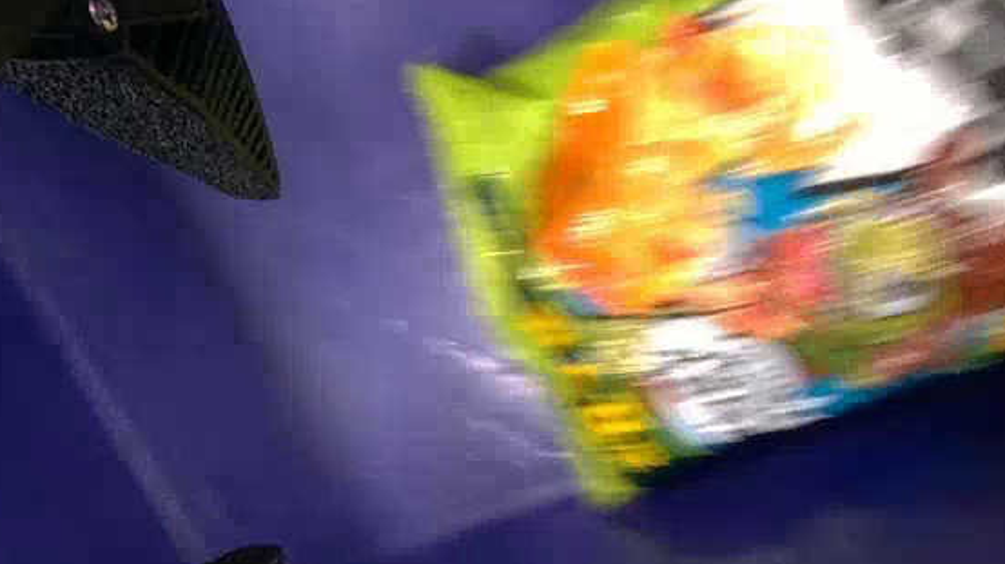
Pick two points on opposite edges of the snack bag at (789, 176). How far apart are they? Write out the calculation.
True span: about 15.2 cm
Opposite edges: (477, 293), (967, 110)
Span in the image = sqrt((967 - 477)^2 + (293 - 110)^2) = 523 px
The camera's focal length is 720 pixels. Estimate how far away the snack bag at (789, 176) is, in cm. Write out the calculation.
Depth = focal length * true span / span in the image = 720 * 15.2 / 523 = 20.9 cm
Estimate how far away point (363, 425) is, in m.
0.318
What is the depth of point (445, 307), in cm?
29.2
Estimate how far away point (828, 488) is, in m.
0.188
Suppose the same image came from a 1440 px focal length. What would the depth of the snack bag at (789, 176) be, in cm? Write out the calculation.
Depth = focal length * true span / span in the image = 1440 * 15.2 / 523 = 41.9 cm
